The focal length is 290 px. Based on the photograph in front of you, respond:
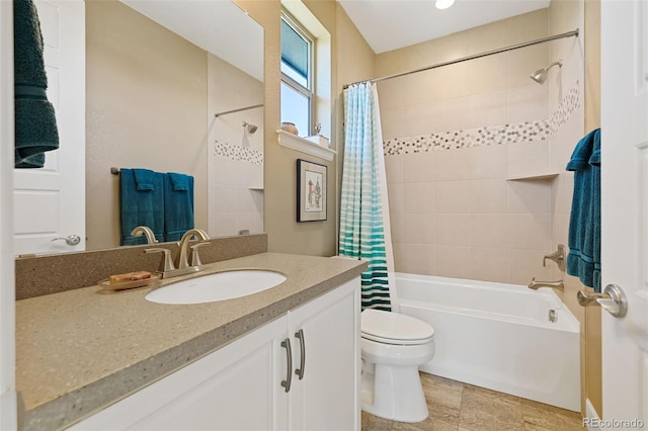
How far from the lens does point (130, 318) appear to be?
0.62 meters

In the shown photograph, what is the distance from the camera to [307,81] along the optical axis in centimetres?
224

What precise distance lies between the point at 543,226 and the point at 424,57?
1827mm

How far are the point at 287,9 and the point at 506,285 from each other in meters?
2.66

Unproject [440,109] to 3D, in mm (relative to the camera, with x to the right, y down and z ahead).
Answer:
(1080, -977, 2705)

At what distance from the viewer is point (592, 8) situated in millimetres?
1522

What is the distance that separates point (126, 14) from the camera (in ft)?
3.23

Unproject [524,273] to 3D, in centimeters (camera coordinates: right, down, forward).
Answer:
(164, 48, 239)

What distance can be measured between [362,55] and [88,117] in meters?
2.46

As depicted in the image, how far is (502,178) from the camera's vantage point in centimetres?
247

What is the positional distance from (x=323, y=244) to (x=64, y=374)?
1.84 m

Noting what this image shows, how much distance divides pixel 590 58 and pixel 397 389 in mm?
2061

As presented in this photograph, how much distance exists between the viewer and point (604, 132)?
724 mm

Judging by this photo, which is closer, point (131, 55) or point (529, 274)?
point (131, 55)

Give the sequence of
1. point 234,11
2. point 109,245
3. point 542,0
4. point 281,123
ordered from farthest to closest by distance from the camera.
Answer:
point 542,0 > point 281,123 > point 234,11 > point 109,245

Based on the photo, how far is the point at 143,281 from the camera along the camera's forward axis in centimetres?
87

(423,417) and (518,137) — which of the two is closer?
(423,417)

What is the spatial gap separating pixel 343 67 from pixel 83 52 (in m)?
1.91

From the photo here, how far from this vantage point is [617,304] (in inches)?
25.3

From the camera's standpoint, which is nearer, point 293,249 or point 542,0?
point 293,249

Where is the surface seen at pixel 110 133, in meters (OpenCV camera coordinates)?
(-0.68, -0.26, 0.94)

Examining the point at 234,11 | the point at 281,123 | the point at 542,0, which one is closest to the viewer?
the point at 234,11

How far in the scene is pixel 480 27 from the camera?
8.34ft
